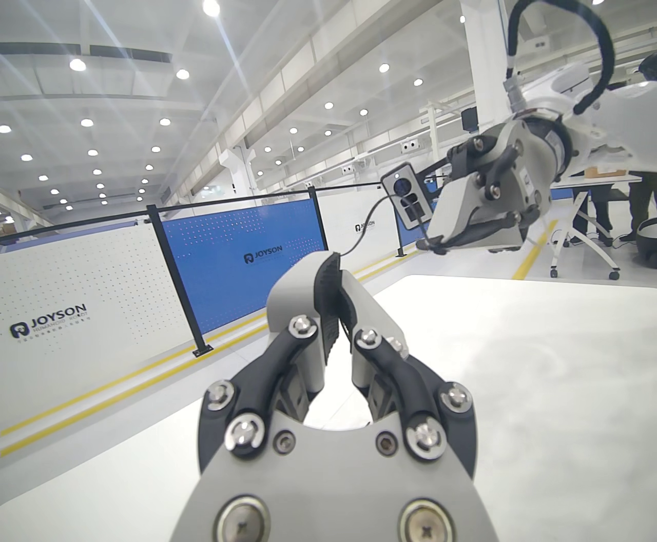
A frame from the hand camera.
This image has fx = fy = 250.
Pixel (256, 57) further away than pixel (314, 176)? No.
Let me know the depth of pixel (287, 17). The depth is 3.45 m.
Report the depth value at pixel (345, 110). 5.12 m.
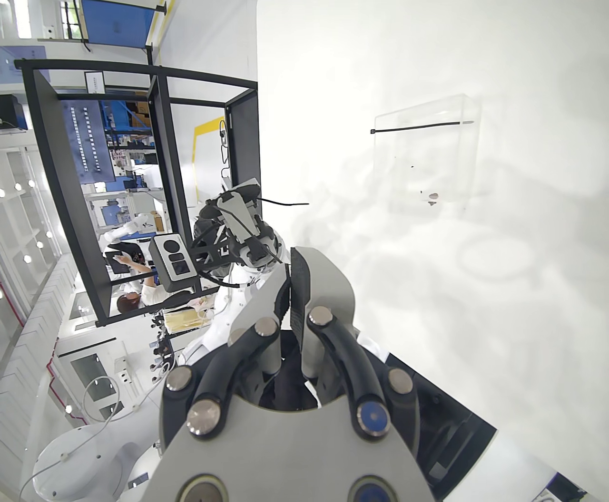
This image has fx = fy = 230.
Pixel (100, 410) further away than pixel (61, 40)? Yes.
Let me know the depth of pixel (372, 113). The depth is 0.29 m.
Report the depth value at pixel (398, 316). 0.34 m.
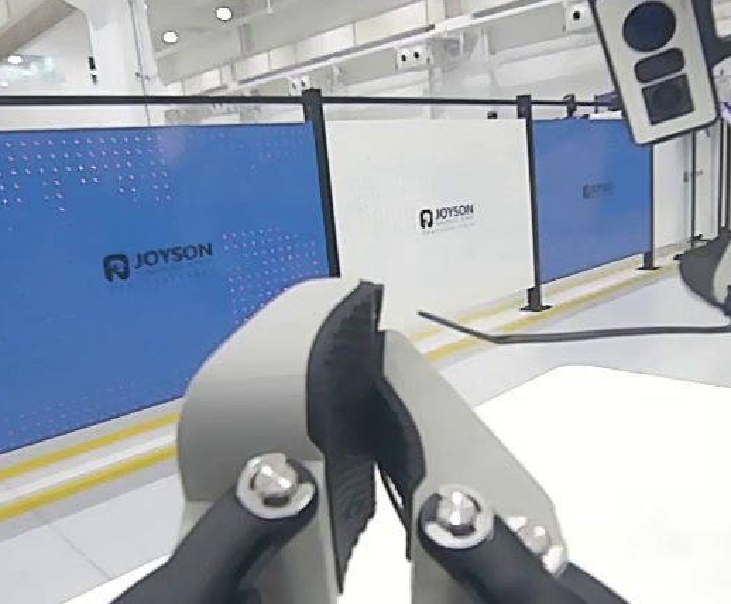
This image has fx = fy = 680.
Pixel (91, 425) further away than pixel (457, 298)? No.
Let me know the depth of pixel (243, 311). The depth is 2.44 m.
Report the depth value at pixel (544, 208). 3.52 m.
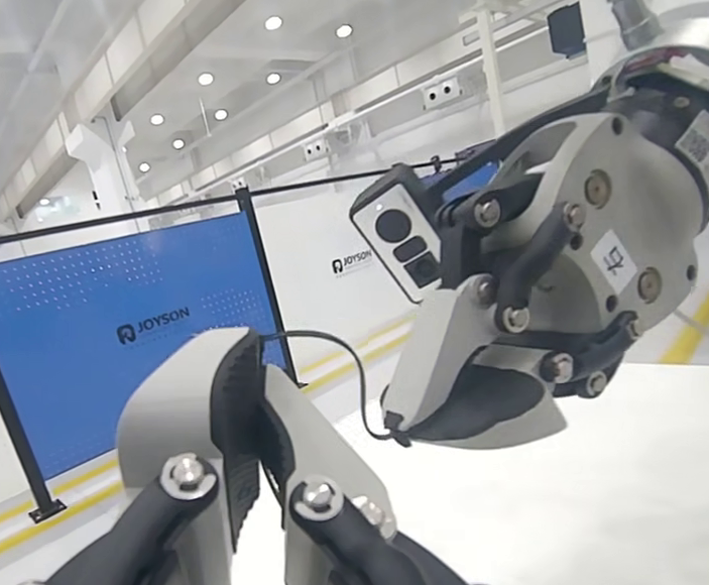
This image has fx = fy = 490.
Pixel (550, 469) further away than pixel (149, 124)? No.
Let me know the depth of pixel (400, 142). The depth is 5.93 m.
Report the depth value at pixel (365, 110). 5.92 m.
